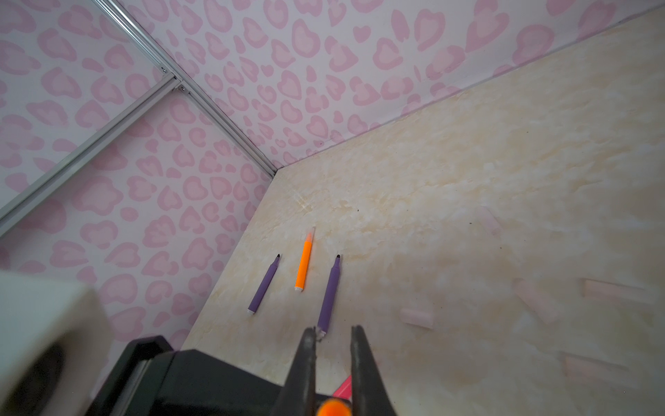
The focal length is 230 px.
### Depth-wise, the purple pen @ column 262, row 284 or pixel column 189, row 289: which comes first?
purple pen @ column 262, row 284

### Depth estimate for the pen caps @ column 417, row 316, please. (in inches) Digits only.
11

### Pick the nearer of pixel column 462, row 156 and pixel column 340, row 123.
pixel column 462, row 156

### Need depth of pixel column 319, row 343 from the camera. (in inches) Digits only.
13

